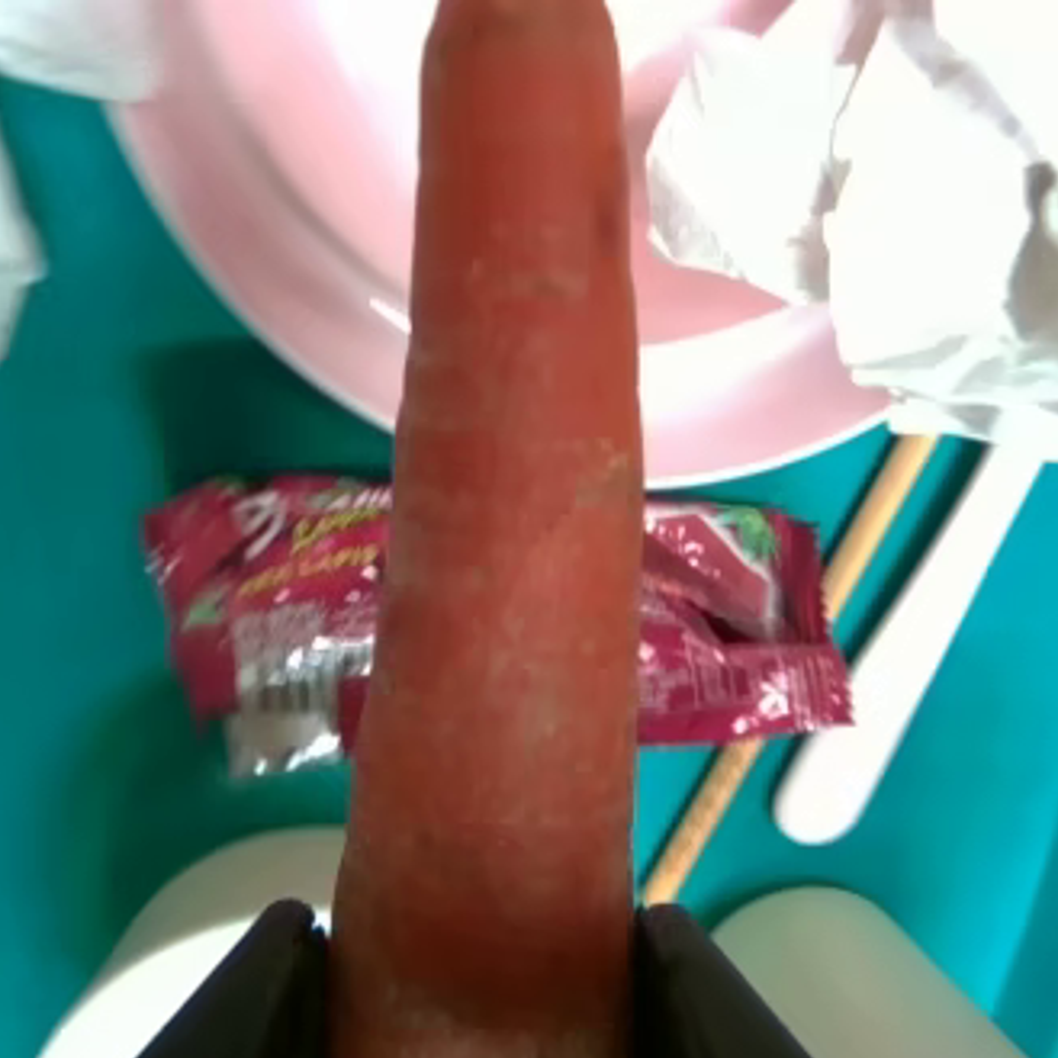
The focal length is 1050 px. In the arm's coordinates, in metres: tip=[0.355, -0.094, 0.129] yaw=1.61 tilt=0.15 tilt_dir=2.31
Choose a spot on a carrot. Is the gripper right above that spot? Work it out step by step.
Carrot: at (483, 882)
Where the gripper would land: (465, 951)
Gap right in the picture ~ 0.001 m
Gap up in the picture ~ 0.015 m
Picture right, in the arm's axes = (cos(yaw), sin(yaw)) = (cos(1.61), sin(1.61)) = (-0.039, 0.999)
Picture up, in the arm's axes = (-sin(yaw), cos(yaw)) = (-0.999, -0.039)
Move = gap right * picture right + gap up * picture up = 0.001 * (-0.039, 0.999) + 0.015 * (-0.999, -0.039) = (-0.015, 0.000) m
New position = tip + move = (0.355, -0.094) + (-0.015, 0.000) = (0.340, -0.094) m
Length of the move = sqrt((-0.015)**2 + 0.000**2) = 0.015 m
Lined up (within 0.02 m)? 0.015 < 0.02, so yes
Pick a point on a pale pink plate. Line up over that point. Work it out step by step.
Pale pink plate: at (268, 143)
Where the gripper would land: (465, 951)
Gap right in the picture ~ -0.021 m
Gap up in the picture ~ 0.072 m
Picture right, in the arm's axes = (cos(yaw), sin(yaw)) = (cos(1.61), sin(1.61)) = (-0.039, 0.999)
Picture up, in the arm's axes = (-sin(yaw), cos(yaw)) = (-0.999, -0.039)
Move = gap right * picture right + gap up * picture up = -0.021 * (-0.039, 0.999) + 0.072 * (-0.999, -0.039) = (-0.071, -0.024) m
New position = tip + move = (0.355, -0.094) + (-0.071, -0.024) = (0.284, -0.118) m
Length of the move = sqrt((-0.071)**2 + (-0.024)**2) = 0.075 m
Lined up to begin with (within 0.02 m)? 0.075 >= 0.02, so no
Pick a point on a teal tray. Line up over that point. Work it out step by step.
Teal tray: at (27, 792)
Where the gripper would land: (465, 951)
Gap right in the picture ~ -0.081 m
Gap up in the picture ~ -0.060 m, ignoring height (the point only appears above the landing spot because of the viewpoint)
Picture right, in the arm's axes = (cos(yaw), sin(yaw)) = (cos(1.61), sin(1.61)) = (-0.039, 0.999)
Picture up, in the arm's axes = (-sin(yaw), cos(yaw)) = (-0.999, -0.039)
Move = gap right * picture right + gap up * picture up = -0.081 * (-0.039, 0.999) + (-0.060) * (-0.999, -0.039) = (0.063, -0.079) m
New position = tip + move = (0.355, -0.094) + (0.063, -0.079) = (0.418, -0.173) m
Length of the move = sqrt(0.063**2 + (-0.079)**2) = 0.101 m
Lined up to begin with (within 0.02 m)? 0.101 >= 0.02, so no
